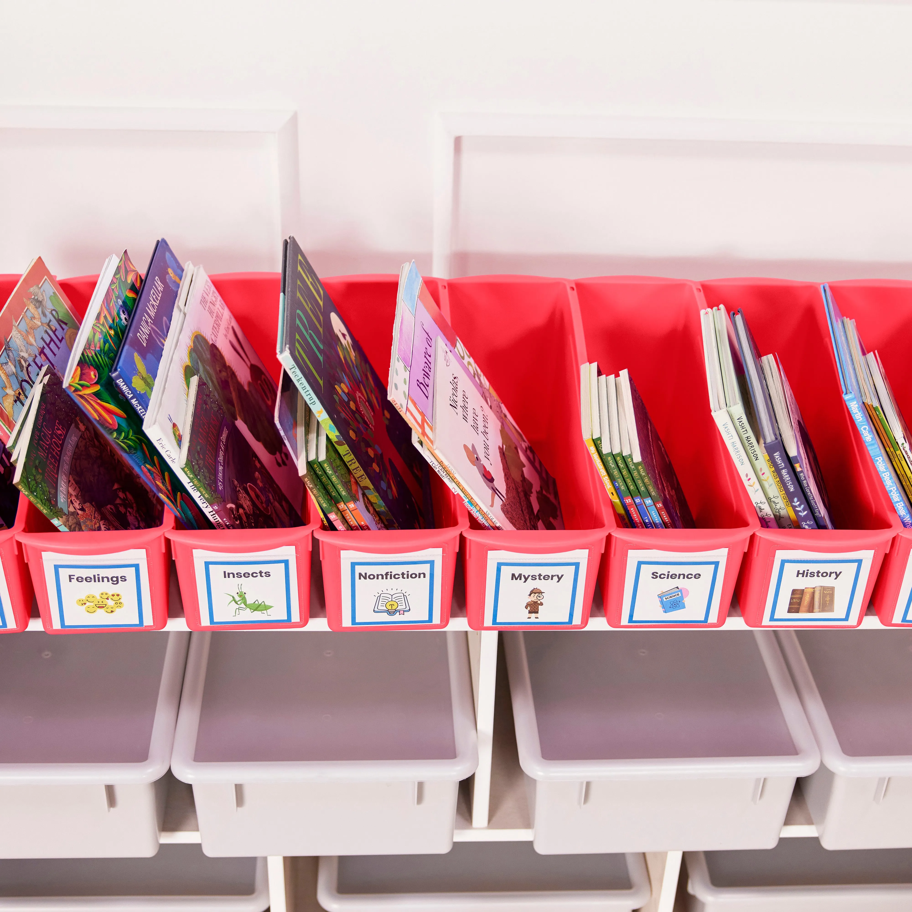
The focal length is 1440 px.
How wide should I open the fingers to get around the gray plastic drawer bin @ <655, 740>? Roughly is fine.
0.2 m
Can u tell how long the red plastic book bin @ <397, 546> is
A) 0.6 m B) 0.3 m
B
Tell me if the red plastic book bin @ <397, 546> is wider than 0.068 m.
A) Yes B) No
A
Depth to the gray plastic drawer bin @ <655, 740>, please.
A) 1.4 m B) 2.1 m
A
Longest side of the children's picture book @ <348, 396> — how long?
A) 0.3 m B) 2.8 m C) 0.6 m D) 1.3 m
A
